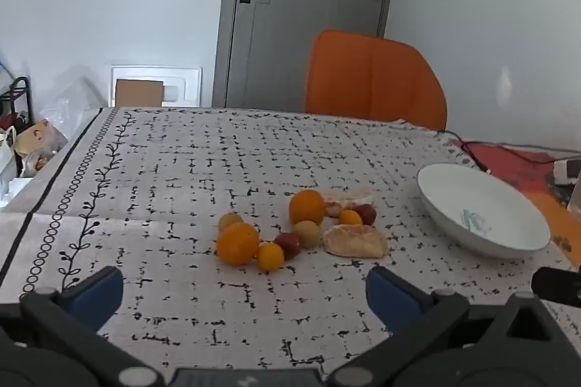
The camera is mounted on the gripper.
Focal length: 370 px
In reality, the small orange near (x=237, y=241) is 1.4 inches wide.
